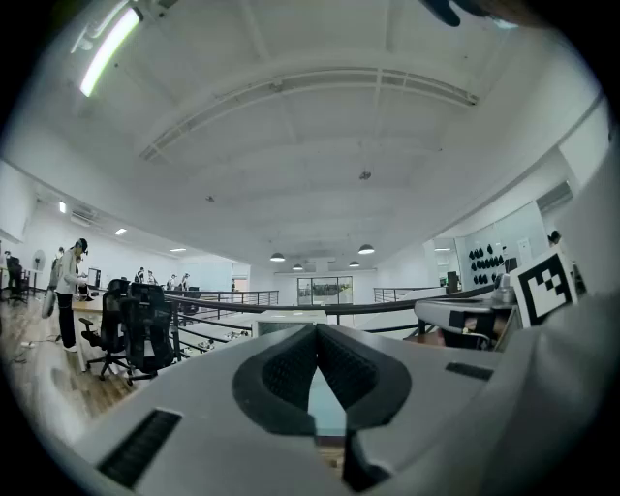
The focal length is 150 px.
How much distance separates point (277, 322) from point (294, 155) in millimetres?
2774

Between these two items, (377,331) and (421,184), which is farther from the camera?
(421,184)

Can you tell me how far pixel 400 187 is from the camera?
10.008 ft

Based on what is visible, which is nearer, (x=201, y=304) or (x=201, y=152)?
(x=201, y=304)

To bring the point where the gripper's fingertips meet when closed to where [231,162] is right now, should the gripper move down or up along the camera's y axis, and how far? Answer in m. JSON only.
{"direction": "up", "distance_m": 1.817}

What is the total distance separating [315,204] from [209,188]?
8.763ft

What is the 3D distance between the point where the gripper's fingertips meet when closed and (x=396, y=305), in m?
1.272

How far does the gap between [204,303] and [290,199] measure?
3.001 metres

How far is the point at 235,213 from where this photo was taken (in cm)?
395.1

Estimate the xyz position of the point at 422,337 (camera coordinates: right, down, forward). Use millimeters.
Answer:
(857, 667, 882)

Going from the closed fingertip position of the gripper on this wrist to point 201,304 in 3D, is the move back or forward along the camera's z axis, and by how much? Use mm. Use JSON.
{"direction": "forward", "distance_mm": 1205}

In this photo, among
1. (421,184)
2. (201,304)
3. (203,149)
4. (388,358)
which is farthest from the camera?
(421,184)

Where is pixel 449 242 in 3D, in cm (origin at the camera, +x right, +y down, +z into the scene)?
(386.8, -26.9, 326.2)

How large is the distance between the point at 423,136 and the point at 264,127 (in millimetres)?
2703

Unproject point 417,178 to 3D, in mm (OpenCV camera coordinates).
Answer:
(2395, -1691, 2735)

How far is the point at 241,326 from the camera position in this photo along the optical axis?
1.263 m

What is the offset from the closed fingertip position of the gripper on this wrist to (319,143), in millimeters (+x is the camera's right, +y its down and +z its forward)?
(105, -1945, 2097)

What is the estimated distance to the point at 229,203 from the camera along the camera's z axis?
3511mm

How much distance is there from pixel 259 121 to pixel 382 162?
2.334 meters

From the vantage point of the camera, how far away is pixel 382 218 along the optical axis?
165.37 inches

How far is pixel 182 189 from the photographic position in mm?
2425

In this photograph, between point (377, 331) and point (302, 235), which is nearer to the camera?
point (377, 331)

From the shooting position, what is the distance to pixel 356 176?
2887mm

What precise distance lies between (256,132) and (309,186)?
1.597 metres

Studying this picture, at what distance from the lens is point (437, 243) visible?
11.078ft

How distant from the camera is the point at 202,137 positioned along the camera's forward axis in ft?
5.672

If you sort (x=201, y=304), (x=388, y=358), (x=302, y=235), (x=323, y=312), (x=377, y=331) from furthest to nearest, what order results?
(x=302, y=235)
(x=201, y=304)
(x=377, y=331)
(x=323, y=312)
(x=388, y=358)
